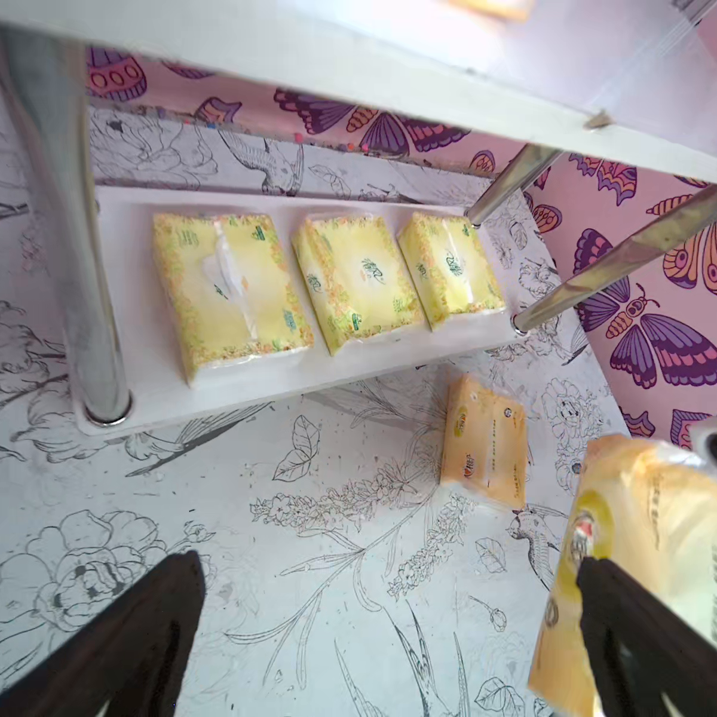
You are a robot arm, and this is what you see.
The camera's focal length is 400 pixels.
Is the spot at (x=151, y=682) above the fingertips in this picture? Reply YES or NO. NO.
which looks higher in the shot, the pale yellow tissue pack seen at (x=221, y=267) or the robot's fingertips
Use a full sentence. The pale yellow tissue pack seen at (x=221, y=267) is higher in the shot.
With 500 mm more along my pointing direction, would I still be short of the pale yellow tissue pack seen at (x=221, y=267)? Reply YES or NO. NO
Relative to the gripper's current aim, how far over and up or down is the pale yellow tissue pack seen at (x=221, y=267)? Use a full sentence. The sideways and vertical offset from the gripper's axis to the pale yellow tissue pack seen at (x=221, y=267) is 131 mm to the left and 3 mm up.
